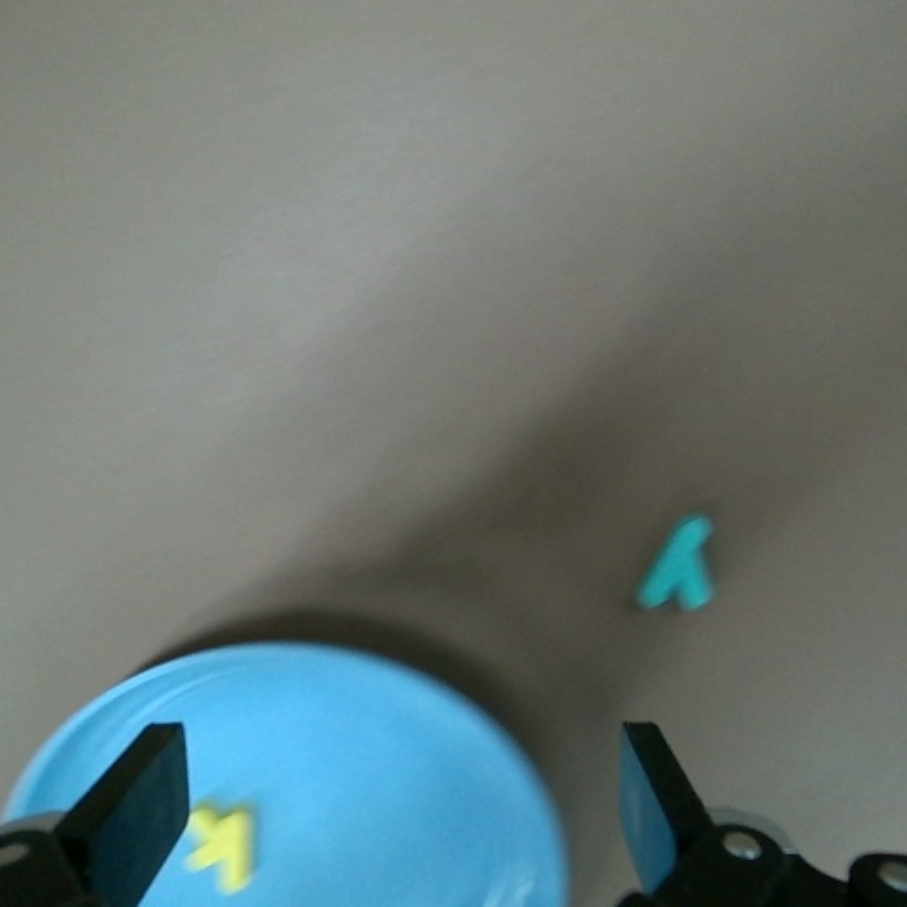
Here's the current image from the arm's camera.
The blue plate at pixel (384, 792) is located 0.122 metres from the end effector's fingertips.
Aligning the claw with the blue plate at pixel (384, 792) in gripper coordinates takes 0.015 metres to the left and 0.069 metres down.
